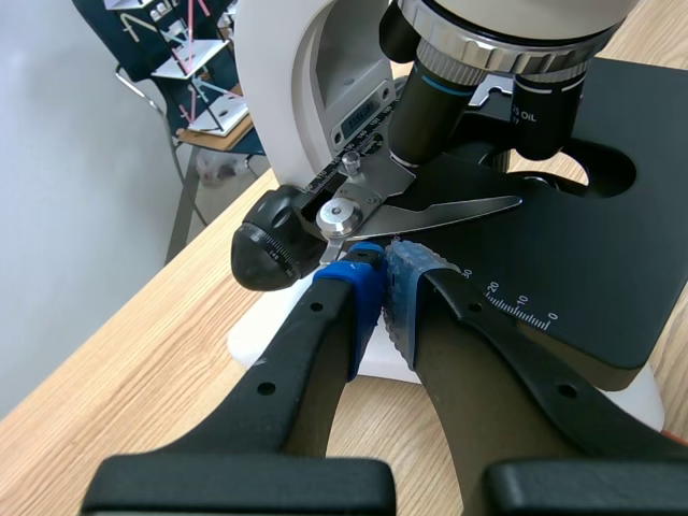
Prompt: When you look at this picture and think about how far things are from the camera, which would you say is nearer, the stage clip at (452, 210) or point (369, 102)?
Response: the stage clip at (452, 210)

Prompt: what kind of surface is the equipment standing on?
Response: a light wood-grain tabletop

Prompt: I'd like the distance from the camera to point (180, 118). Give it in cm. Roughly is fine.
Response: 117 cm

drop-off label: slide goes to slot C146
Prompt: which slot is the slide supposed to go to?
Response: slot C146

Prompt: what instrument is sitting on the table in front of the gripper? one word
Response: Microscope

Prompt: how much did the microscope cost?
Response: can't tell from the photo

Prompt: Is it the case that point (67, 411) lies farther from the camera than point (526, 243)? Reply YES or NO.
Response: YES

